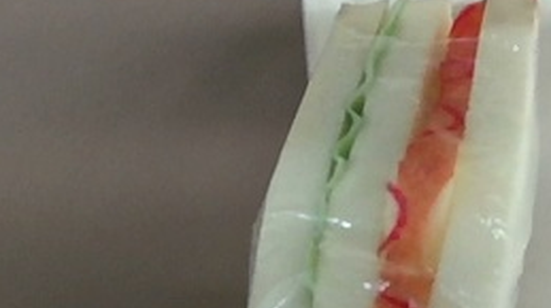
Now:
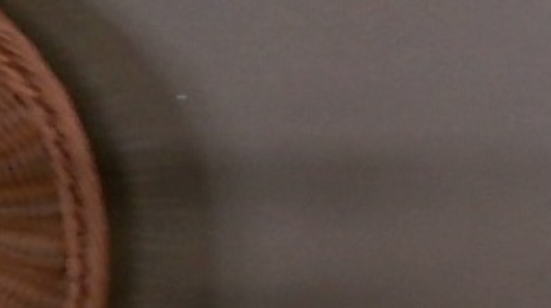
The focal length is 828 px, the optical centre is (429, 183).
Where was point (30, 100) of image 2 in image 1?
out of view
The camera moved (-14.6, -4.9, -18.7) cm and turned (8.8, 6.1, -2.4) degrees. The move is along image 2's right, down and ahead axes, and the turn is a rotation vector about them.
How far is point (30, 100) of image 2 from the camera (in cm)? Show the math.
Match in image 1: out of view, so can't triangulate
Estimated depth ≈ 37.3 cm
